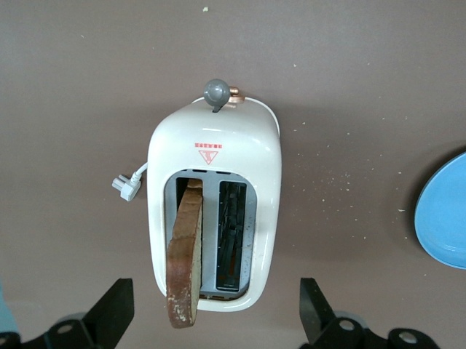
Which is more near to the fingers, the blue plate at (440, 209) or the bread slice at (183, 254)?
the bread slice

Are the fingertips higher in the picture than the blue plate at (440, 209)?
no

